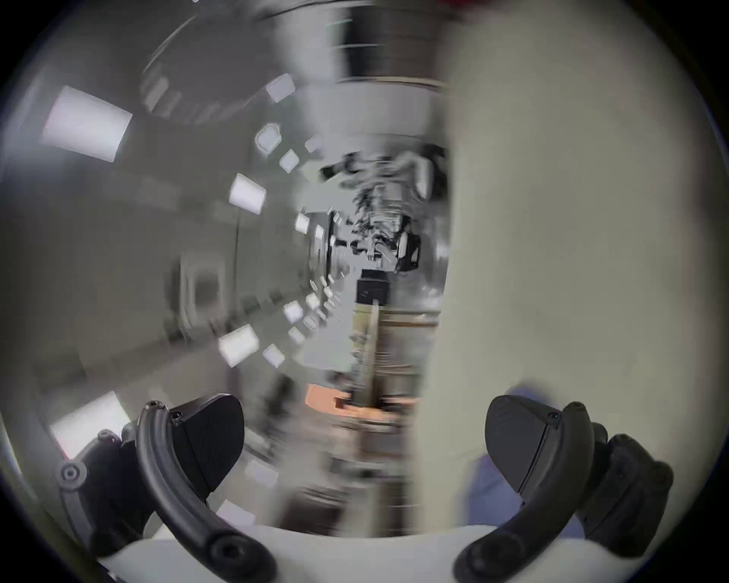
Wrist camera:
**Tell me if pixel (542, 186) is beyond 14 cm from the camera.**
Yes

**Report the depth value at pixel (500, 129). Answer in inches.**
Somewhere near 14.8 in.

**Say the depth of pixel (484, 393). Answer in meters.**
Looks like 0.528 m.

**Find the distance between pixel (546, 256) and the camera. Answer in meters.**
0.323 m or so.

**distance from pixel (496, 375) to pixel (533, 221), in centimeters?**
The distance is about 39.8 cm.

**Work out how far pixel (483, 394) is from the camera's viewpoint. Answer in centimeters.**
Looks like 53.4 cm.

